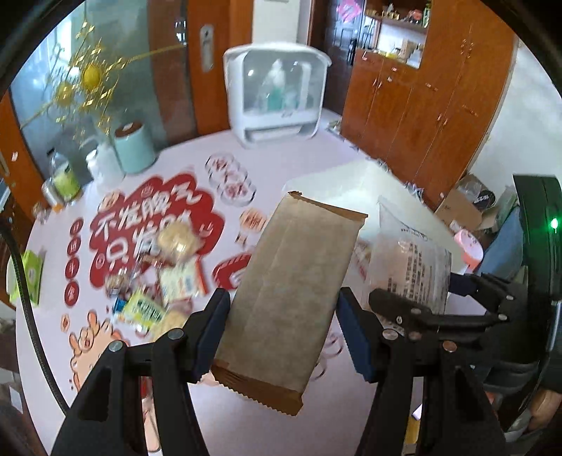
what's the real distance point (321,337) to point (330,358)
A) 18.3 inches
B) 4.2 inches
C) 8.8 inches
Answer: C)
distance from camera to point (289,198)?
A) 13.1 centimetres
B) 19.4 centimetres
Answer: A)
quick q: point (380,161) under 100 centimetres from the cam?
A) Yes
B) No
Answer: B)
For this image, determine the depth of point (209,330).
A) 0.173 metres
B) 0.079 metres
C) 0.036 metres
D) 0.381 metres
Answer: B)
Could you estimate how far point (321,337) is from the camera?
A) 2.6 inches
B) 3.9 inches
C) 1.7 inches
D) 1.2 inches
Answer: B)
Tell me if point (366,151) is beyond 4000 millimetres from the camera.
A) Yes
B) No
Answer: B)
